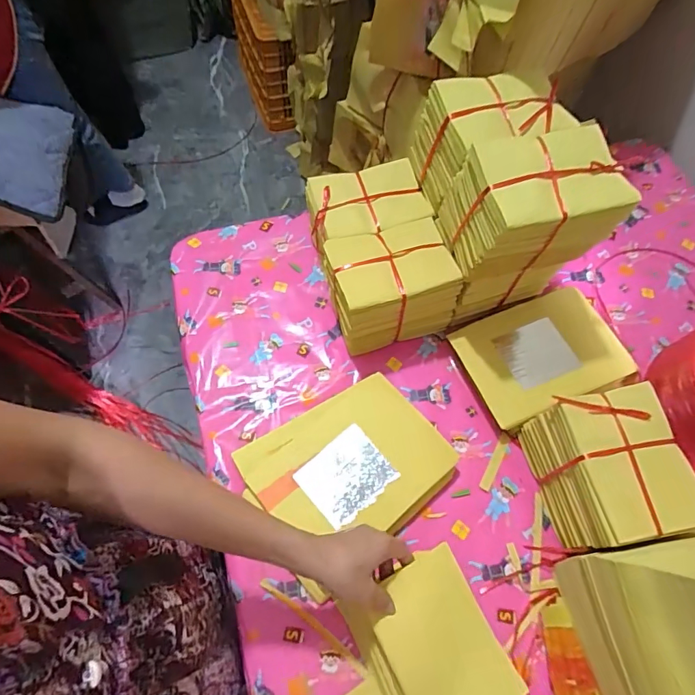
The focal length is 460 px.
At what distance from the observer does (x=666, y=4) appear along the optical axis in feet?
2.661

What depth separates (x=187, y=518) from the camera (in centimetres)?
37.0

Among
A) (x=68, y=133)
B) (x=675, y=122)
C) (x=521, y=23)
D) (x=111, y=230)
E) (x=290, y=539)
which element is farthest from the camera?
(x=111, y=230)

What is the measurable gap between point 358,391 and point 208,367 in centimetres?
23.0

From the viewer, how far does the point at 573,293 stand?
0.709 meters

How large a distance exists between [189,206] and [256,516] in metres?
1.541

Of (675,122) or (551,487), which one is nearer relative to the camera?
(551,487)

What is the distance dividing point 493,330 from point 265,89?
152.7 centimetres

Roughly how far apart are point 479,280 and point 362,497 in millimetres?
323

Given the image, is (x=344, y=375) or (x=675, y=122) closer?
(x=344, y=375)

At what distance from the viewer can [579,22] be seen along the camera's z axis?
0.710 meters

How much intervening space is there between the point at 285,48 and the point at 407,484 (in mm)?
1554

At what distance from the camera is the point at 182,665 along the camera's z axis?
15.66 inches

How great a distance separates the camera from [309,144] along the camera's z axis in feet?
5.468

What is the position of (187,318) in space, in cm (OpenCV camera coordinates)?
(-24.9, -4.5, 70.9)

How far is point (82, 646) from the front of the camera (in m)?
0.256

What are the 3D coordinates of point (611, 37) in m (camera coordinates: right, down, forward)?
(0.480, -0.563, 0.832)

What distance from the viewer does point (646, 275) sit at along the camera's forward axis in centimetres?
78.7

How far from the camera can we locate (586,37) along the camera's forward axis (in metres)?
0.775

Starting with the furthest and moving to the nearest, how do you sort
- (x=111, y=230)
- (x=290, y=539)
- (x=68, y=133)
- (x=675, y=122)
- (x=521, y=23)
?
(x=111, y=230)
(x=68, y=133)
(x=675, y=122)
(x=521, y=23)
(x=290, y=539)

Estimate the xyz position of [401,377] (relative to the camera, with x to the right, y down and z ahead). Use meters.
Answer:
(0.081, 0.045, 0.690)

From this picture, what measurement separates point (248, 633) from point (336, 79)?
136.8cm

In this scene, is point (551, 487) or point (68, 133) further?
point (68, 133)
